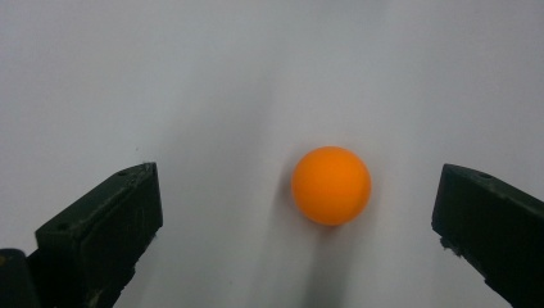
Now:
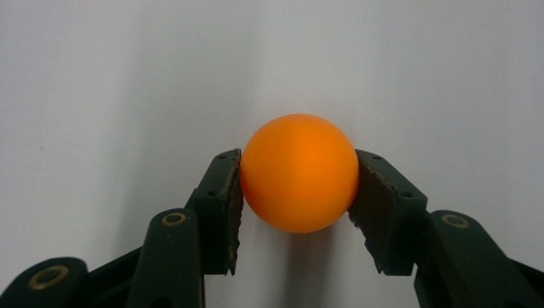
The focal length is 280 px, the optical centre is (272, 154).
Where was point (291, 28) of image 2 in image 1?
[335, 86]
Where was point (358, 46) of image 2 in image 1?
[385, 105]
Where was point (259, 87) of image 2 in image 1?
[306, 125]
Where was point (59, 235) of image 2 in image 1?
hidden
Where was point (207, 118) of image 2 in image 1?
[262, 143]
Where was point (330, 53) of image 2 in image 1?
[363, 107]
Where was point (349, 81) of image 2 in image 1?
[376, 130]
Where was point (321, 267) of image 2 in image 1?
[339, 273]
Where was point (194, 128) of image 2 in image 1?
[251, 149]
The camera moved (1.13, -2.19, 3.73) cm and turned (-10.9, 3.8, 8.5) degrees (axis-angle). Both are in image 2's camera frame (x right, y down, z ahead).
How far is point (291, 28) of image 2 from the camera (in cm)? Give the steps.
In image 1: (335, 86)
Lens distortion: small
With the camera's turn undone = (335, 86) rotated by (10.9, -3.8, -8.5) degrees = (304, 20)
Shift in x = 304 − 291 = 13 px
Pixels from centre = 304 − 272 = 32 px
Depth = (focal length × move right − pixels from centre × move ahead) ÷ shift = (280 × 1.13 − 32 × 3.73) ÷ 13 = (316.4 − 119.36) ÷ 13 = 197.04 ÷ 13 = 15.2 cm
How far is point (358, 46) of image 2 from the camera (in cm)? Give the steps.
In image 1: (385, 105)
Lens distortion: small
With the camera's turn undone = (385, 105) rotated by (10.9, -3.8, -8.5) degrees = (357, 34)
Shift in y = 34 − 46 = -12 px
Pixels from centre = 34 − 154 = -120 px
Depth = (focal length × move down − pixels from centre × move ahead) ÷ shift = (280 × (-2.19) − (-120) × 3.73) ÷ (-12) = (-613.2 − (-447.6)) ÷ (-12) = -165.6 ÷ (-12) = 13.8 cm
